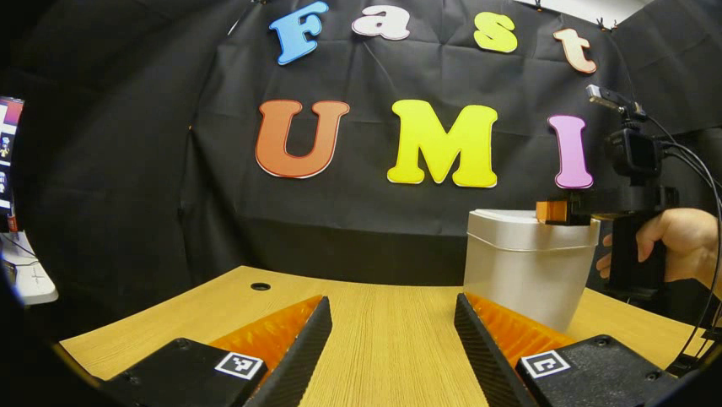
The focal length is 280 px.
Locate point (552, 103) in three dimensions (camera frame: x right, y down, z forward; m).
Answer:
(0.685, -0.409, 0.734)

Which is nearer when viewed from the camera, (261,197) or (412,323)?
(412,323)

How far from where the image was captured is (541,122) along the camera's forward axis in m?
0.74

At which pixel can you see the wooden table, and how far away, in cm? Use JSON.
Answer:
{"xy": [385, 383], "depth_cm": 30.1}

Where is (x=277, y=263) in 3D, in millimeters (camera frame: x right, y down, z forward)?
(-259, 206, 781)

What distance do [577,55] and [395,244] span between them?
110.5 cm

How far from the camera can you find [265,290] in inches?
24.39

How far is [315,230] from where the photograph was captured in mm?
767

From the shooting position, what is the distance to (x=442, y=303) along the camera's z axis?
23.51 inches

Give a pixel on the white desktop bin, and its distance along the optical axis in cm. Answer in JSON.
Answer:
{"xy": [528, 274], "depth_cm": 29.0}

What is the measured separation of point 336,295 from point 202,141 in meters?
0.66

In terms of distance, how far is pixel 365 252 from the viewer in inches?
29.79

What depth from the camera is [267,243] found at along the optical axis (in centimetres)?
77.7

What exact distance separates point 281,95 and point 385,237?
2.006ft

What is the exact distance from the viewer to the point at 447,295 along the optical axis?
643mm

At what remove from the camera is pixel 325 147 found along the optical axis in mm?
787

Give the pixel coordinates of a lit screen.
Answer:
(3, 155)

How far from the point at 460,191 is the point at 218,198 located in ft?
2.46

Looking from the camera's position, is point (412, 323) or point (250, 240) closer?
point (412, 323)
